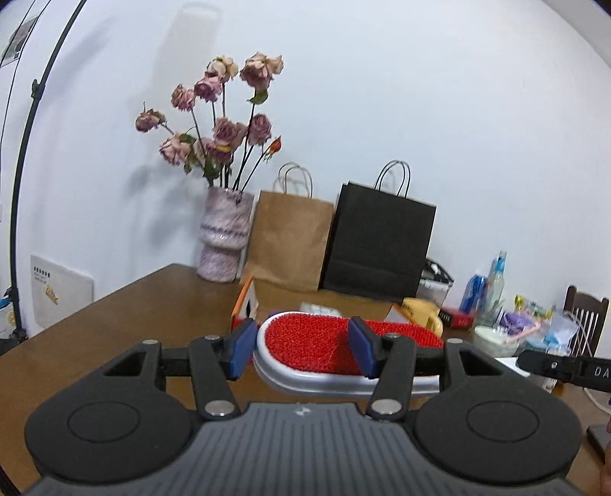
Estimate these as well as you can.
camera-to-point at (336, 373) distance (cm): 14
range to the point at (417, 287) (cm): 72
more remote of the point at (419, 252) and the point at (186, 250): point at (186, 250)
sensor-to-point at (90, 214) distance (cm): 79
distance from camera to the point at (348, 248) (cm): 71
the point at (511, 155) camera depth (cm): 78
